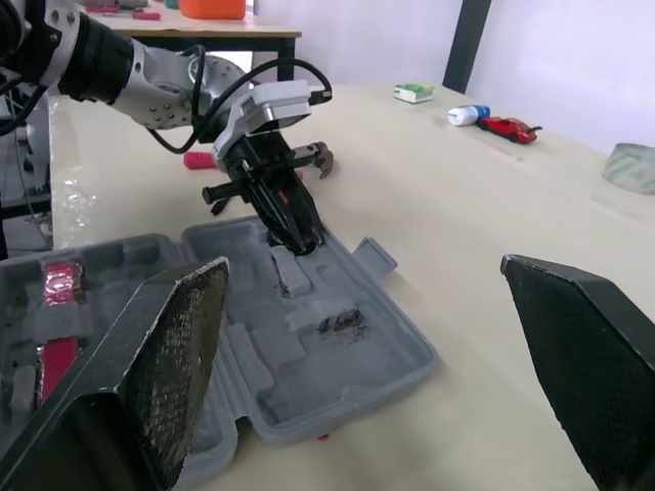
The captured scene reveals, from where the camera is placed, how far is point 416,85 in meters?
0.820

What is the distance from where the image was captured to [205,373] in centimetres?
8.5

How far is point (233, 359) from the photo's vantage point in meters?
0.232

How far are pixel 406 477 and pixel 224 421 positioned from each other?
0.322ft

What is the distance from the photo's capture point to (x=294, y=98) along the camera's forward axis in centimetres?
30.0

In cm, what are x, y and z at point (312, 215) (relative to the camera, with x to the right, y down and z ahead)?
(-1.2, -2.5, 33.5)

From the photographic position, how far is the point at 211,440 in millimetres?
198

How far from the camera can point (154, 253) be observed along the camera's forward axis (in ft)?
1.006

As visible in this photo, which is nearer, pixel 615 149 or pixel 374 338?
pixel 374 338

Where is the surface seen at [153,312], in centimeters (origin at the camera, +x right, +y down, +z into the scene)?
(-2.8, 1.1, 6.5)

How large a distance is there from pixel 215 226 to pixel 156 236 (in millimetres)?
46

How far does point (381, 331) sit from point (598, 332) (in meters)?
0.208

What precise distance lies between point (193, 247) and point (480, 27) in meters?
0.925

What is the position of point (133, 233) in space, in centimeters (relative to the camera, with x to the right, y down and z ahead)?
(-16.8, -1.0, 34.8)

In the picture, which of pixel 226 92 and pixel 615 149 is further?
pixel 615 149

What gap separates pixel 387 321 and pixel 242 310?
10.0 centimetres

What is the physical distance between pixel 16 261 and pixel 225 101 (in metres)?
0.194

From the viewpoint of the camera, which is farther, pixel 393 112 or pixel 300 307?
pixel 393 112

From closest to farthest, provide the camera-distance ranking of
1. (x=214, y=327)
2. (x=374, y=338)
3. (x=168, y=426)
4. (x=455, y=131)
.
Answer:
(x=168, y=426)
(x=214, y=327)
(x=374, y=338)
(x=455, y=131)

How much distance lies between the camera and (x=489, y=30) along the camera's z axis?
92.7cm

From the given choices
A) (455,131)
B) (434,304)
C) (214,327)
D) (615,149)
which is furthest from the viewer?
(455,131)

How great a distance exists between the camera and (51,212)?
14.48 inches

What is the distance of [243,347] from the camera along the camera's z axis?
242 millimetres
